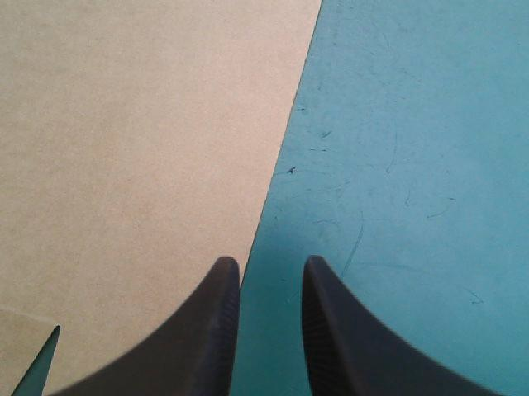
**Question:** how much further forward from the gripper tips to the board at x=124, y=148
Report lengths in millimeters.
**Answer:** roughly 156 millimeters

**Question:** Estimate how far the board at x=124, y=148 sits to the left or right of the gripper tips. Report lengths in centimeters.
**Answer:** 9.3 centimeters to the left

